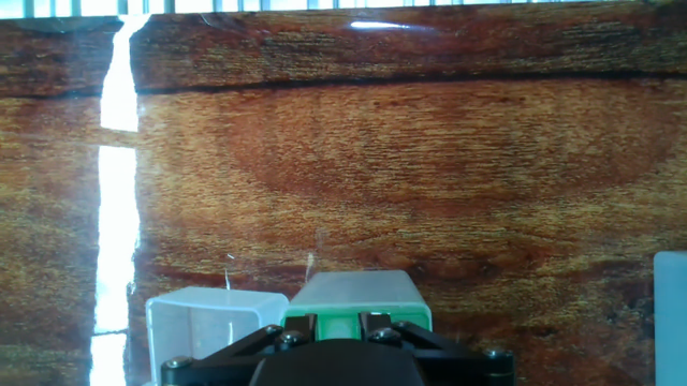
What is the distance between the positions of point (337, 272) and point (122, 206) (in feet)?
0.621

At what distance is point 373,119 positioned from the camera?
1.329 feet

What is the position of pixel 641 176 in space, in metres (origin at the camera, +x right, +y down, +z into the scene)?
(0.242, -0.010, 0.401)

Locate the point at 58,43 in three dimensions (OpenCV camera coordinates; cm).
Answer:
(-24.2, -12.2, 41.0)

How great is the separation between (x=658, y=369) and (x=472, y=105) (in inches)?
10.33

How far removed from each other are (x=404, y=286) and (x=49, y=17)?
36.7 centimetres

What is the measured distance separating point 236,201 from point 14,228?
0.190m

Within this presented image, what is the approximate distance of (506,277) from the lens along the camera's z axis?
404mm

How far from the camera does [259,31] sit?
1.332ft

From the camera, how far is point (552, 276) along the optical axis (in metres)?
0.403

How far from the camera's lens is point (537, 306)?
0.404 m

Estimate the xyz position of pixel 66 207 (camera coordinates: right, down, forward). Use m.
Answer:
(-0.237, 0.016, 0.411)

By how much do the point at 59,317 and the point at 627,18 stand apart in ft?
1.757

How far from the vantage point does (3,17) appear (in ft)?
1.346

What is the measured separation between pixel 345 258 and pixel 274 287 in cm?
6.5

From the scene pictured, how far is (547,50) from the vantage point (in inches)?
15.80

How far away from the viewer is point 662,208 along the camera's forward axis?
15.77 inches

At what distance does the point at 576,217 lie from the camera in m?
0.402
